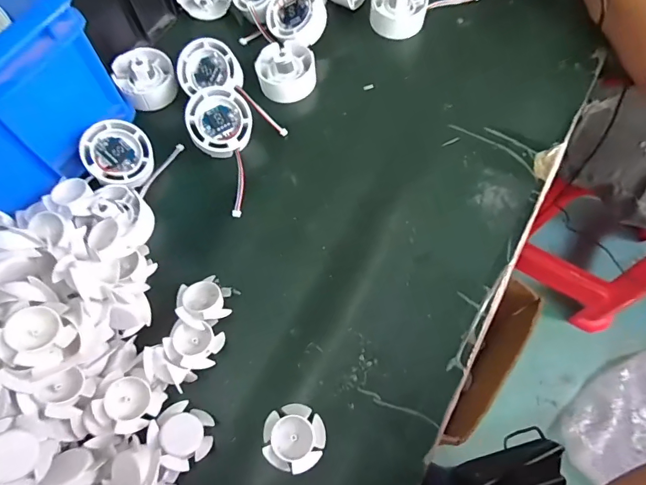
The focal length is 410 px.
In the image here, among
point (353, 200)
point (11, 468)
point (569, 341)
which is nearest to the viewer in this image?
point (11, 468)

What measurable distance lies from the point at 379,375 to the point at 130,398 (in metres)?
0.172

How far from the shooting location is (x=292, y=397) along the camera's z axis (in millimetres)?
284

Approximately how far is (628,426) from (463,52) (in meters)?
0.938

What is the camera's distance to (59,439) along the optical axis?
0.825 feet

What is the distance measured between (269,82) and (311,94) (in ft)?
0.138

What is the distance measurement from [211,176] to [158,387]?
182 millimetres

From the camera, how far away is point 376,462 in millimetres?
264

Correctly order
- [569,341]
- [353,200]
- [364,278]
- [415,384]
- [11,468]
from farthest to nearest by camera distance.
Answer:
[569,341], [353,200], [364,278], [415,384], [11,468]

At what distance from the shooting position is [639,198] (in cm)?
61.4

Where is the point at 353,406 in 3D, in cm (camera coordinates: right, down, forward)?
(2.1, 11.4, 27.9)

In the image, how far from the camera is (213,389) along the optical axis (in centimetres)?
28.5

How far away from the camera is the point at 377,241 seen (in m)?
0.332

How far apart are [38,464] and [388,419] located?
0.215m

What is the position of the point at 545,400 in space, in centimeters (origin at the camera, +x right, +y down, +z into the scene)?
(52.1, 37.0, 94.2)

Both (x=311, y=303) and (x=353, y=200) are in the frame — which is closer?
(x=311, y=303)

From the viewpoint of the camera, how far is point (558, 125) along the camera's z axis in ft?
1.192

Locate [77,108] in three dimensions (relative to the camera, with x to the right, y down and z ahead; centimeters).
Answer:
(-20.2, -11.0, 33.8)

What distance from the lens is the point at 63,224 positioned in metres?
0.289

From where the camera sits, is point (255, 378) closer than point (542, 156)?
Yes

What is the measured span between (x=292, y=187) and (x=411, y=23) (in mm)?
214

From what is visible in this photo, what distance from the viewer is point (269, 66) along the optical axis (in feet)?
1.284

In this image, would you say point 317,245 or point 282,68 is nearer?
point 317,245
